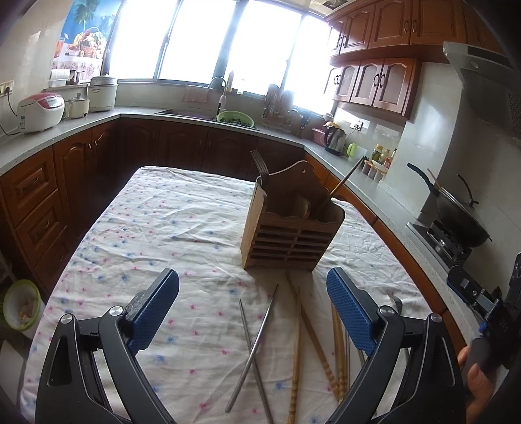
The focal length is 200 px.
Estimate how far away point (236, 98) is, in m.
1.64
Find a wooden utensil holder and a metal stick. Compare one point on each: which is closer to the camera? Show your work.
Wooden utensil holder: at (277, 239), depth ≈ 30.9 cm
Metal stick: at (263, 325), depth ≈ 24.7 cm
Compare the depths: 24.7 < 30.9
Closer to the camera: metal stick
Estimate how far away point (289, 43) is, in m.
1.52
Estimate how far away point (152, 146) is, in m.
1.29
